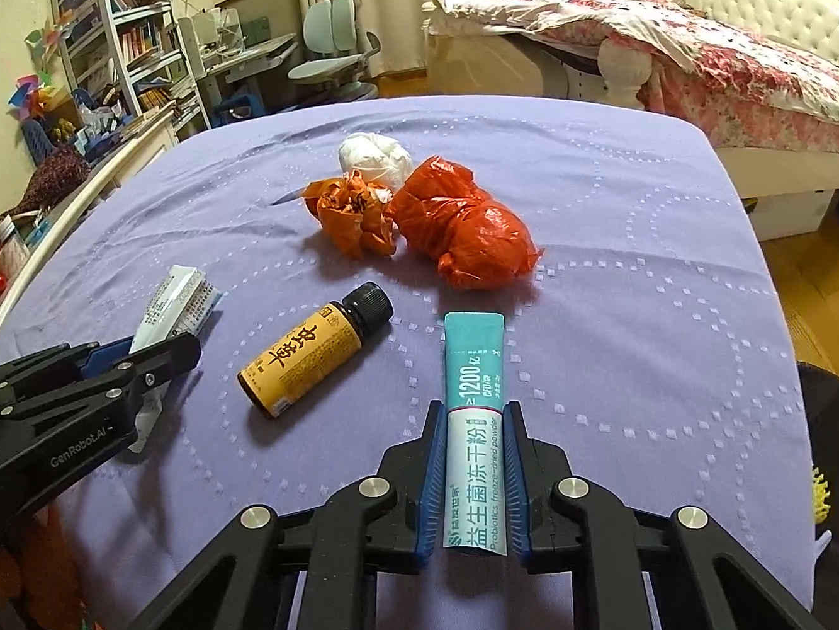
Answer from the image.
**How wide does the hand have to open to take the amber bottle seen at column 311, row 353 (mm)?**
23 mm

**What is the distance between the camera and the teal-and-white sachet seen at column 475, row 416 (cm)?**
11.5 cm

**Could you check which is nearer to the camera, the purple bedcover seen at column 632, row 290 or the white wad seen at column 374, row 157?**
the purple bedcover

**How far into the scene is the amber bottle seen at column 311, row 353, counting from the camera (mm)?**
141 mm

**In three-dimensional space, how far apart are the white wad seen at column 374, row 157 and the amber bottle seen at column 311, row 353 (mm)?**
130 mm

